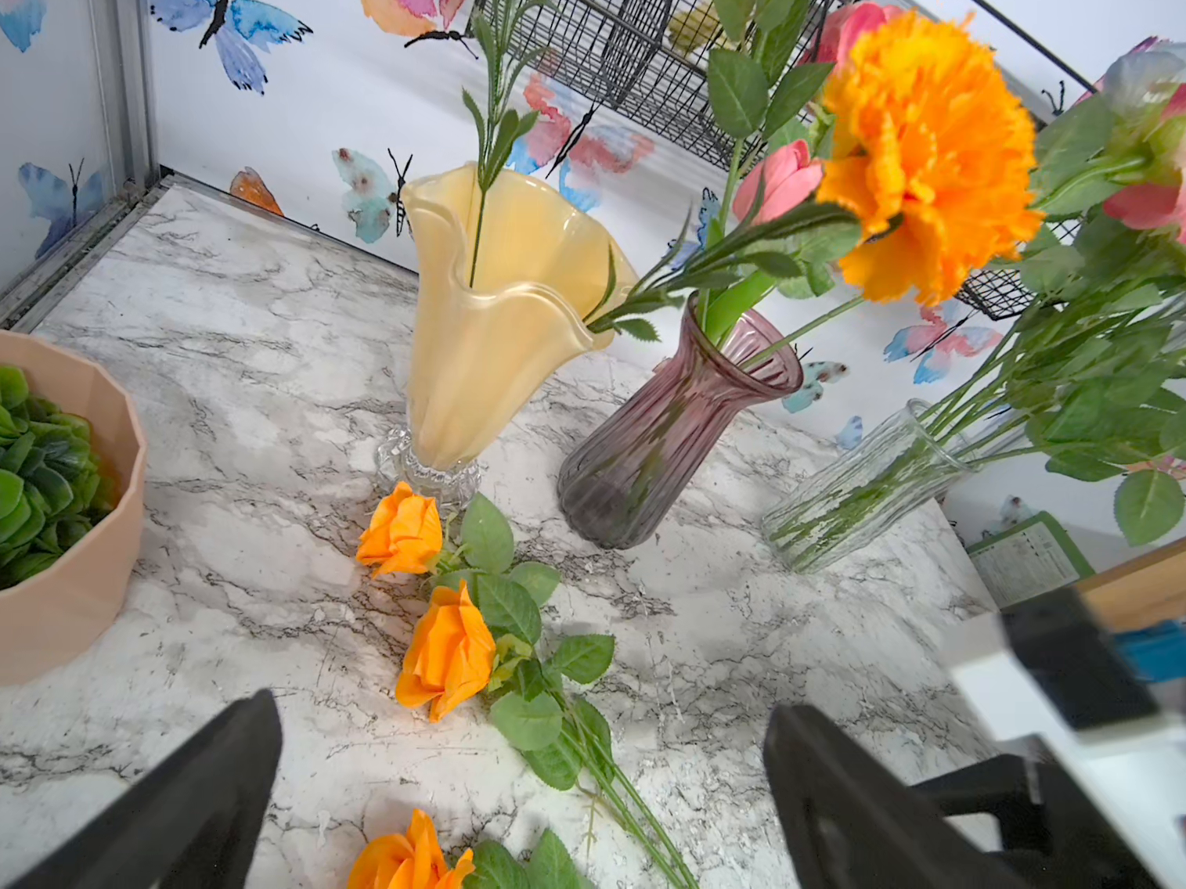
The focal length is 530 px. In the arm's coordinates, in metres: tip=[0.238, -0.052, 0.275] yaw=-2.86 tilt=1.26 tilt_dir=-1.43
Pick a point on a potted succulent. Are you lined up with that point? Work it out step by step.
Potted succulent: pixel (5, 602)
Spot straight below the gripper: (311, 883)
Gap right in the picture ≈ -0.145 m
Gap up in the picture ≈ 0.064 m
Picture right, in the arm's axes = (cos(yaw), sin(yaw)) = (cos(-2.86), sin(-2.86)) = (-0.961, -0.278)
Picture up, in the arm's axes = (-sin(yaw), cos(yaw)) = (0.278, -0.961)
Move = gap right · picture right + gap up · picture up = -0.145 · (-0.961, -0.278) + 0.064 · (0.278, -0.961) = (0.157, -0.021) m
Goal = tip + move = (0.238, -0.052) + (0.157, -0.021) = (0.395, -0.073) m
Length of the move = √(0.157² + (-0.021)²) = 0.158 m
Lined up (within 0.02 m)? 0.158 ≥ 0.02, so no
